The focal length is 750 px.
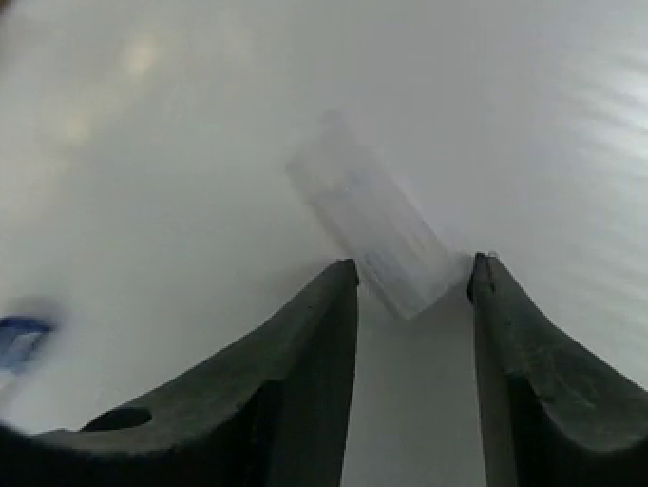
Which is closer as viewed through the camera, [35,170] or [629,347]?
[629,347]

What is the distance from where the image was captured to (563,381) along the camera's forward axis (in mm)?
85

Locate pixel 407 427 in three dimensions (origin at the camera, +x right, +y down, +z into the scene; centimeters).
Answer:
(1.7, 3.7, 15.5)

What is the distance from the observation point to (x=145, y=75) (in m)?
0.166

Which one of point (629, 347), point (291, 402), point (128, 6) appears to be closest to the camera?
point (291, 402)

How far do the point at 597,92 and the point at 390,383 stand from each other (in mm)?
73

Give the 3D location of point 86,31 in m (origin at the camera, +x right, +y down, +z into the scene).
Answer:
(-0.051, -0.046, 0.169)

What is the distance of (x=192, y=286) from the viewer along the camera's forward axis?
0.539 feet

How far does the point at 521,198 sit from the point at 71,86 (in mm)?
100

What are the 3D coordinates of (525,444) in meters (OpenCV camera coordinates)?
(0.017, 0.017, 0.063)

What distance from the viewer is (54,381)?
0.562 feet

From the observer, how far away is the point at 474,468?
0.152 meters

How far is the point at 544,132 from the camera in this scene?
0.148 meters

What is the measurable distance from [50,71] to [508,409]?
13.2cm

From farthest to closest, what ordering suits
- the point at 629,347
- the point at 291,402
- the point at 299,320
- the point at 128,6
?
the point at 128,6 > the point at 629,347 > the point at 299,320 > the point at 291,402

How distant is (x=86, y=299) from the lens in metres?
0.170

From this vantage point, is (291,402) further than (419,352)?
No

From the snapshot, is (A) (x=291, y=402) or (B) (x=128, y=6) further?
(B) (x=128, y=6)

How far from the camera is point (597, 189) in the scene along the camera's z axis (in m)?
0.146

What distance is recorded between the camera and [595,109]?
0.146 meters

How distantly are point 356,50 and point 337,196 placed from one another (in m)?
0.031

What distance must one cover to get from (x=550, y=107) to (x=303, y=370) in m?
0.083

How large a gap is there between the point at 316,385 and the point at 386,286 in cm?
5.5
